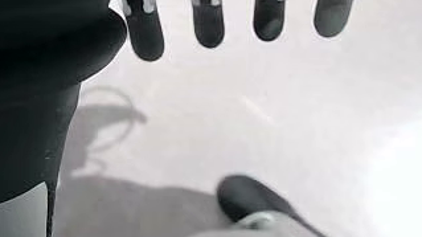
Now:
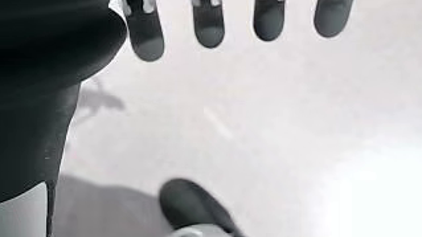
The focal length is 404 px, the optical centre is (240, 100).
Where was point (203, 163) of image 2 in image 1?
[254, 156]
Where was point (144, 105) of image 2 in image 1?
[188, 106]
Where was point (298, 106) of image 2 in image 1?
[342, 85]
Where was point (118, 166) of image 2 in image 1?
[172, 169]
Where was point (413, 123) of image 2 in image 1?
out of view
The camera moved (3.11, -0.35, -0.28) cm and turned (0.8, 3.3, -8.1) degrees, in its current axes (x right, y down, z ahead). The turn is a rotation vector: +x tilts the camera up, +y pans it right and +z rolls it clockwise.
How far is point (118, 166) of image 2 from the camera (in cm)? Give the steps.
In image 1: (172, 169)
Lens distortion: small
With the camera's turn undone = (172, 169) rotated by (-0.8, -3.3, 8.1) degrees = (138, 164)
Parallax in x = 138 - 118 = 20 px
Pixels from centre = 138 - 240 = -102 px
Depth = (focal length * move right - pixels from centre * move ahead) / parallax = (404 * 3.11 - (-102) * (-0.28)) / 20 = (1256.44 - 28.56) / 20 = 1227.88 / 20 = 61.4 cm
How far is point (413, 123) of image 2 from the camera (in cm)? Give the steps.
In image 1: out of view, so can't triangulate
Estimated depth ~ 59.2 cm
